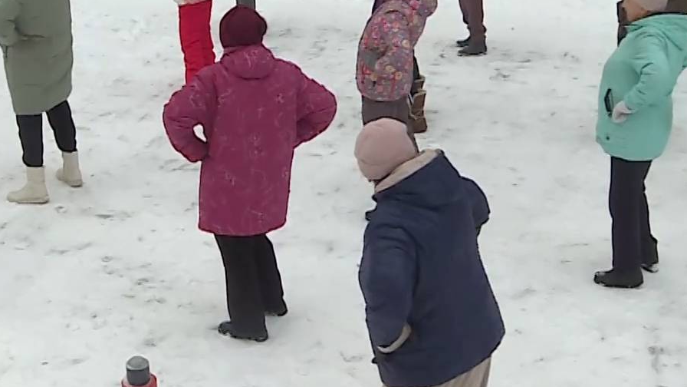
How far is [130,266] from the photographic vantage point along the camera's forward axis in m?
5.76

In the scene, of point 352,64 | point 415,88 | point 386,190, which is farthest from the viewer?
point 352,64

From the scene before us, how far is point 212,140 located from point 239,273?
681 mm

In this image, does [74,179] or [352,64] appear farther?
[352,64]

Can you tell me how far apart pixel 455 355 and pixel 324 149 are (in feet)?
13.3

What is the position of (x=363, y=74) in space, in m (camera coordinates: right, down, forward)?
(0.11, -0.69, 6.18)

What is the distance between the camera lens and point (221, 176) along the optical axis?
4.63 metres

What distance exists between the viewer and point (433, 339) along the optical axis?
11.1 feet

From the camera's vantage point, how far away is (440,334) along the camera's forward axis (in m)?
3.39

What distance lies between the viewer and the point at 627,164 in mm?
5280

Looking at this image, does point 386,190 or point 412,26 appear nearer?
point 386,190

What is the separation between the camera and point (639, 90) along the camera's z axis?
5071mm

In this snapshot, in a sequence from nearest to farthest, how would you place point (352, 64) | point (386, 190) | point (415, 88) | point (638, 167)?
point (386, 190), point (638, 167), point (415, 88), point (352, 64)

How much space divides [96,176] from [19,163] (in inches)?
23.7

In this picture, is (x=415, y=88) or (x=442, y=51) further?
(x=442, y=51)

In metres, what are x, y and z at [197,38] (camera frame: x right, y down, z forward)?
(-1.09, -1.15, 7.86)

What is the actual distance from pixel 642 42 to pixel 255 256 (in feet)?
6.92

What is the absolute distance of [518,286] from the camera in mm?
5595

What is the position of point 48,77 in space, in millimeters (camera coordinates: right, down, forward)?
(-1725, -679, 6166)

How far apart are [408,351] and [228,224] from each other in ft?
4.94

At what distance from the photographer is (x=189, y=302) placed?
17.8ft

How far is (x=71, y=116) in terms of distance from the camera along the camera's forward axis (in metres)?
6.96

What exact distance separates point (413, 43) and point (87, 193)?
2245mm
